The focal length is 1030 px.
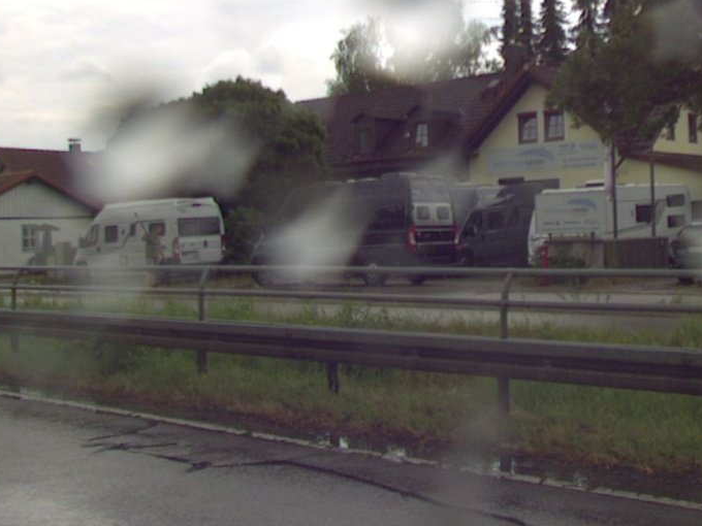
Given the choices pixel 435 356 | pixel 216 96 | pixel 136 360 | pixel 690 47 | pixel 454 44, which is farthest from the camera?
pixel 454 44

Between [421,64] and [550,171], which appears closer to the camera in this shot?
[550,171]

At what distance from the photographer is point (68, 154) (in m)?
65.9

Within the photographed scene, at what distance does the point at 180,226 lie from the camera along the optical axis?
31.4 metres

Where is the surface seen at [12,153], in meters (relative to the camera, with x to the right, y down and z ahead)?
(-20.30, -6.43, 62.46)

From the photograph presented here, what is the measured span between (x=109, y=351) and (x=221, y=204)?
24414mm

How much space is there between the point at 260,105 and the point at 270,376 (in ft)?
90.5

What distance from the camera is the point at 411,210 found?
25.8m

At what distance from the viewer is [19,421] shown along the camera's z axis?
12804mm

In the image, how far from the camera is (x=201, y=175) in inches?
1404

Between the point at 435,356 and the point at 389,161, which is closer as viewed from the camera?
the point at 435,356

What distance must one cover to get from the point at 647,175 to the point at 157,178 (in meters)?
16.9

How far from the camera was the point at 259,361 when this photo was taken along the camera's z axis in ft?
39.5

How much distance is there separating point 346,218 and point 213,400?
18270 mm

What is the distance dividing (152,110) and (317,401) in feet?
101

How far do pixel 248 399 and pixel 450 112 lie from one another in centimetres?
3424

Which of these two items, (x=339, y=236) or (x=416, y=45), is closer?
(x=339, y=236)

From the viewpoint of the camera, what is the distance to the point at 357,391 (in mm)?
9272

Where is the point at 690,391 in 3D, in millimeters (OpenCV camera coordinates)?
(2350, 866, 7087)

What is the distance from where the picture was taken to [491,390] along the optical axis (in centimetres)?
974

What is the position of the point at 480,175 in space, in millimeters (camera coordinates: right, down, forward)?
(5026, -3274, 39551)

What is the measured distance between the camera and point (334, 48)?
7110 centimetres

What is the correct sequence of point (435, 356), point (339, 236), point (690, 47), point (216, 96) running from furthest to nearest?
1. point (216, 96)
2. point (339, 236)
3. point (690, 47)
4. point (435, 356)
